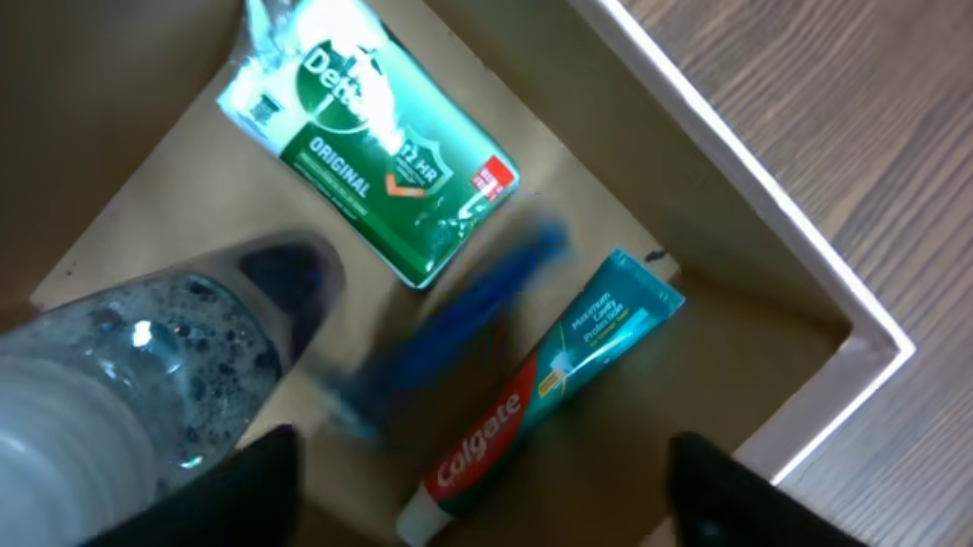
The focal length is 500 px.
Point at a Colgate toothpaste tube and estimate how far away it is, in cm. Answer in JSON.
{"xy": [549, 398], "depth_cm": 19.5}
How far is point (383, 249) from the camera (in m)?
0.168
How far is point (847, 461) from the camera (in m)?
0.237
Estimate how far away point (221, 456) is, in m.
0.100
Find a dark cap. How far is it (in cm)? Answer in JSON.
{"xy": [289, 280], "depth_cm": 14.5}
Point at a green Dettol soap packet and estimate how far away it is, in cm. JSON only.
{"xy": [373, 145], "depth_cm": 15.6}
